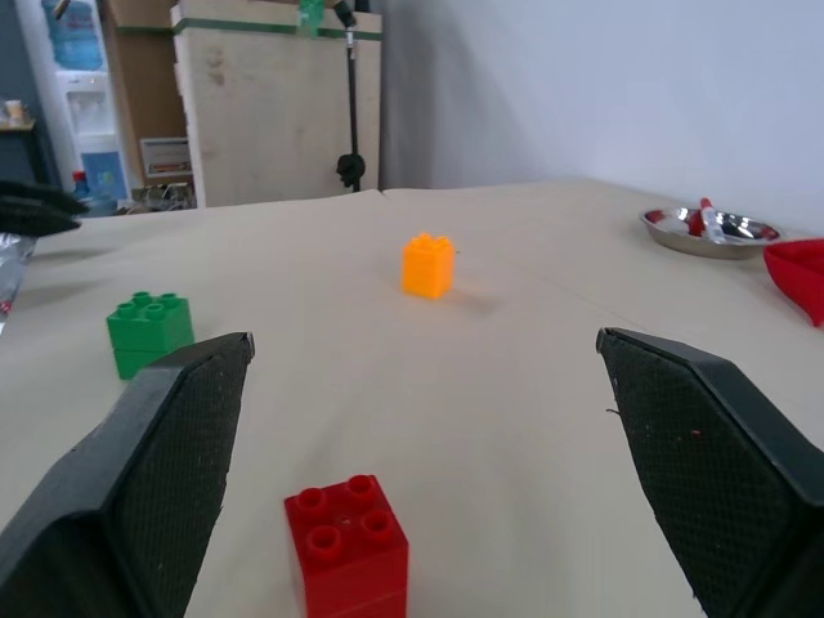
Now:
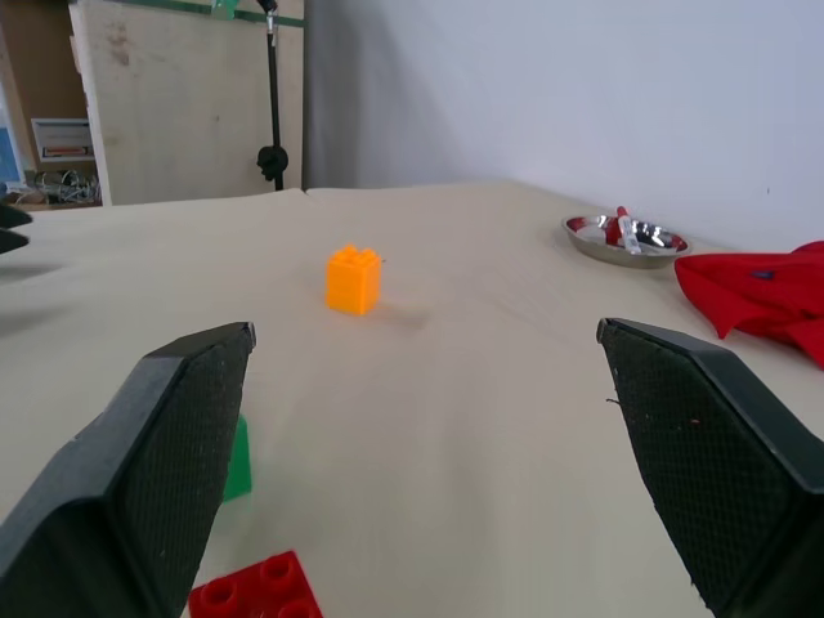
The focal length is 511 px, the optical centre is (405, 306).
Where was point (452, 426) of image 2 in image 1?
[522, 397]
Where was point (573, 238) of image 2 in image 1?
[652, 230]
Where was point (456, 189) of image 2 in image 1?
[530, 188]
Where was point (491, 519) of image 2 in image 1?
[558, 477]
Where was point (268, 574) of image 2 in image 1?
[352, 489]
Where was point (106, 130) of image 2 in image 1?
[203, 145]
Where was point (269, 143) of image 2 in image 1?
[348, 151]
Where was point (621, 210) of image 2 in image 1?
[705, 202]
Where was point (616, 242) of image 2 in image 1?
[699, 234]
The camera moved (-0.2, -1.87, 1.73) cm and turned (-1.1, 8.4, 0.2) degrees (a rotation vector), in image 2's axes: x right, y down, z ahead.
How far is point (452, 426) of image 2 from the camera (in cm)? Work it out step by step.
In image 1: (522, 397)
Lens distortion: small
Corrected for the turn = (522, 397) rotated by (1.1, -8.4, -0.2) degrees = (445, 385)
Shift in y = 385 - 426 = -41 px
Pixels from centre = 385 - 306 = 79 px
Depth = (focal length * move down - pixels from centre * move ahead) / shift = (511 * (-1.87) - 79 * 1.73) / (-41) = (-955.57 - 136.67) / (-41) = -1092.24 / (-41) = 26.6 cm
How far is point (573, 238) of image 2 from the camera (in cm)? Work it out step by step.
In image 1: (652, 230)
Lens distortion: small
Corrected for the turn = (652, 230) rotated by (1.1, -8.4, -0.2) degrees = (565, 224)
Shift in y = 224 - 238 = -14 px
Pixels from centre = 224 - 306 = -82 px
Depth = (focal length * move down - pixels from centre * move ahead) / shift = (511 * (-1.87) - (-82) * 1.73) / (-14) = (-955.57 - (-141.86)) / (-14) = -813.71 / (-14) = 58.1 cm
